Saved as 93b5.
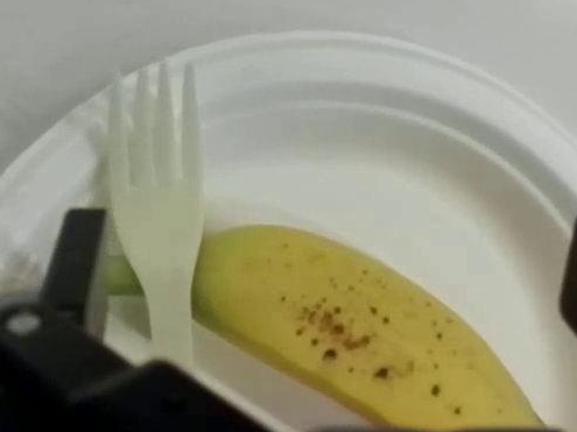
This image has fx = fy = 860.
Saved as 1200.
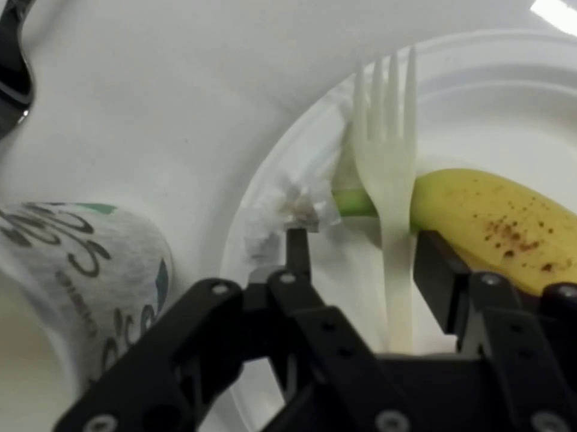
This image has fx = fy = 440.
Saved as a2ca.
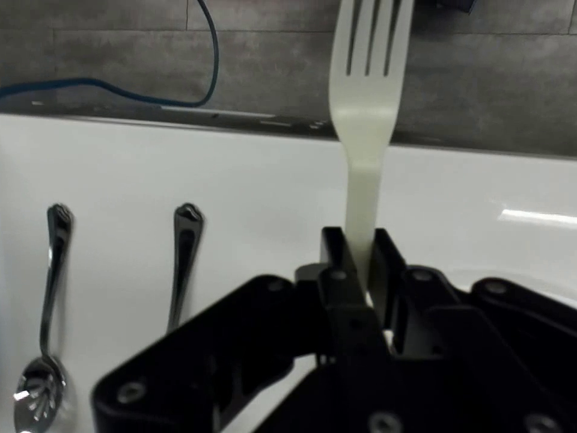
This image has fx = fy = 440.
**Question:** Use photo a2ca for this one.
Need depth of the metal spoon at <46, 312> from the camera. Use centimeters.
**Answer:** 37.4 centimetres

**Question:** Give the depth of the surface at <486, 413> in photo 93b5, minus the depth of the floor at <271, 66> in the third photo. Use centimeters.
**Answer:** -93.8 centimetres

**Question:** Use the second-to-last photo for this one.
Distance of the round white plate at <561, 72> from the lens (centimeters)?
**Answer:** 17.4 centimetres

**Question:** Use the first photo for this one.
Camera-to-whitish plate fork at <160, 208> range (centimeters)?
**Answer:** 22.9 centimetres

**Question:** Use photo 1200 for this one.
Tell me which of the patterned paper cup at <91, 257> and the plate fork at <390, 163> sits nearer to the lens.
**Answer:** The patterned paper cup

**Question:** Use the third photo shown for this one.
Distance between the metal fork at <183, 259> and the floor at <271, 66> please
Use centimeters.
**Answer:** 95.4 centimetres

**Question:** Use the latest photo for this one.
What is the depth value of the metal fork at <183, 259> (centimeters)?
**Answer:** 33.4 centimetres

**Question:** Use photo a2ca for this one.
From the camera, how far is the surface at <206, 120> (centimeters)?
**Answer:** 34.8 centimetres

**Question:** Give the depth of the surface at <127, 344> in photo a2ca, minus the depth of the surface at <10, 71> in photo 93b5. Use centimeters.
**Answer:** 13.7 centimetres

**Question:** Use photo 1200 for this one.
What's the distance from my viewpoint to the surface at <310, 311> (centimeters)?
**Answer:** 10.4 centimetres

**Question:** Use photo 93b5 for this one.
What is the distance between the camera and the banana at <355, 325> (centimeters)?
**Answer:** 23.6 centimetres

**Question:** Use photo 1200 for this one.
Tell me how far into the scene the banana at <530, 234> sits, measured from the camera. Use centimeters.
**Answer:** 17.1 centimetres

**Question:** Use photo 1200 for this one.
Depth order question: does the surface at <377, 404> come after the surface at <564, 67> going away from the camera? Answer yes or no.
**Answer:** No

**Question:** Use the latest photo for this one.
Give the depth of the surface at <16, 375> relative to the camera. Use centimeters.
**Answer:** 40.9 centimetres

